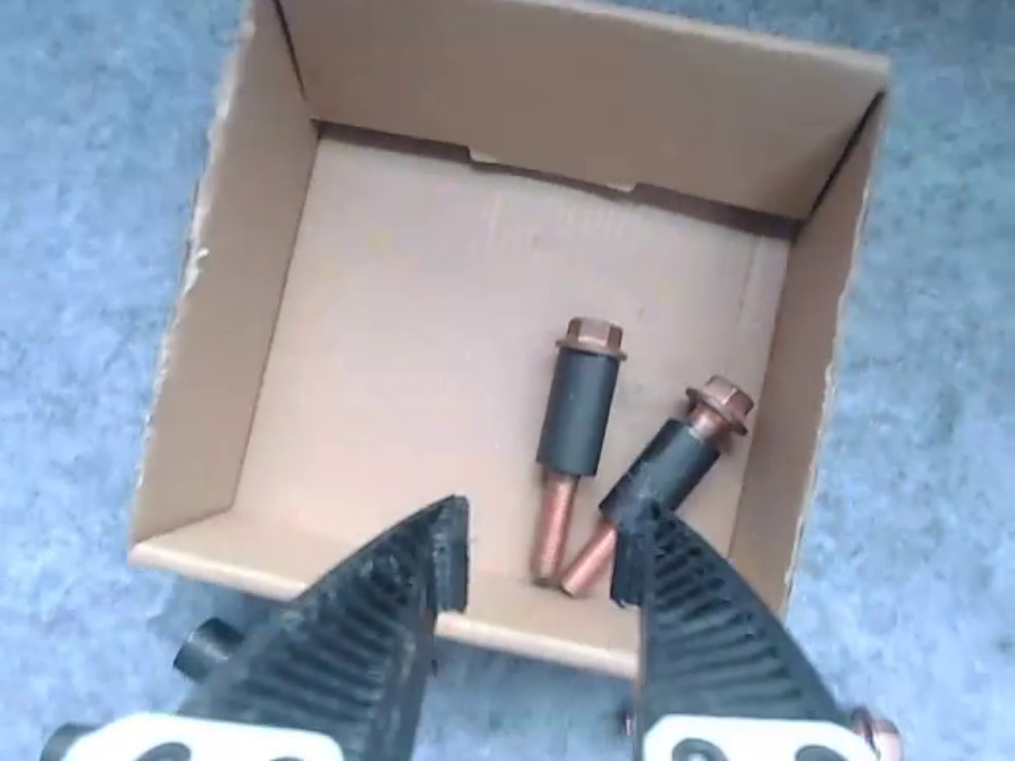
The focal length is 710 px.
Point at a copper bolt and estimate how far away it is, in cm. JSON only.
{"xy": [559, 487], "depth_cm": 20.1}
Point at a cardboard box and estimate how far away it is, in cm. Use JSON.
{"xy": [533, 165], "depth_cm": 21.3}
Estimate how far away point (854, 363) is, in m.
0.213
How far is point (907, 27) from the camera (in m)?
0.219
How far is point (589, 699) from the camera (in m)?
0.212
